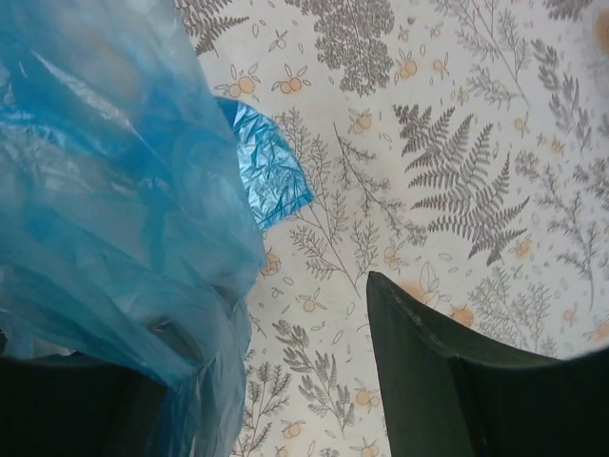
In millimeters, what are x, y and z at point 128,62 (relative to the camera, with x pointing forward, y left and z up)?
(256, 122, 118)

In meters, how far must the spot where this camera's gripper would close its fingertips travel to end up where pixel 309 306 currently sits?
0.147

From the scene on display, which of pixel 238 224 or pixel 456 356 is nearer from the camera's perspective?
pixel 456 356

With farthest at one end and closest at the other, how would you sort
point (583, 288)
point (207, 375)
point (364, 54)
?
point (583, 288)
point (364, 54)
point (207, 375)

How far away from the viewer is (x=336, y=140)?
11.43 inches

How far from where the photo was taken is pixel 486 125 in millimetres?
314

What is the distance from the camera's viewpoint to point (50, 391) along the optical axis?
4.8cm

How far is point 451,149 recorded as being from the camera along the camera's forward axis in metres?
0.308

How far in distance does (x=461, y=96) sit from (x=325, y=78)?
11.6 centimetres

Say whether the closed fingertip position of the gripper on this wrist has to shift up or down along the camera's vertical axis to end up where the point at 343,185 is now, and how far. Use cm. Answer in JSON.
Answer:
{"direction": "up", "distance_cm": 5.6}

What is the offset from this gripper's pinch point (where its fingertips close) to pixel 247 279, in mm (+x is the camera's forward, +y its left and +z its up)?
(130, 41, -16)

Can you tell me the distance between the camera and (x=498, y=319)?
0.322 metres

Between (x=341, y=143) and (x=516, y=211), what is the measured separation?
0.545 ft

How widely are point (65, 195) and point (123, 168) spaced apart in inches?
1.60

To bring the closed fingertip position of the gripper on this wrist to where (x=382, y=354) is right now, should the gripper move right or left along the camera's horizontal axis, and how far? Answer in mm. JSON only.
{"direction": "right", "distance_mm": 29}

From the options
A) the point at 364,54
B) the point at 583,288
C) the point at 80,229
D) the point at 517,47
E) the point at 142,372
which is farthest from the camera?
the point at 583,288

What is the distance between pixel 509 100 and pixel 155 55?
0.938ft

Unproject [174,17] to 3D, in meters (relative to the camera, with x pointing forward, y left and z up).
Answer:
(0.265, 0.093, 0.154)

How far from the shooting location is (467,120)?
0.310m

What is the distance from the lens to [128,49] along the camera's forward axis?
10.09 inches

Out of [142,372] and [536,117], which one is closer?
[142,372]

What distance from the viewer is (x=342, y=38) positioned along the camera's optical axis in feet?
0.946

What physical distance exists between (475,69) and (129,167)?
0.284 metres

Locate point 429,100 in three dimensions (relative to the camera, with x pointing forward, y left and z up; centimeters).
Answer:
(30.3, -10.2, 10.8)

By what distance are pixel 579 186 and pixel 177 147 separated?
34.5 centimetres

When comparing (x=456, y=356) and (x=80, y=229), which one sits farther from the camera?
(x=80, y=229)

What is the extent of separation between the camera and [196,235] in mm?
267
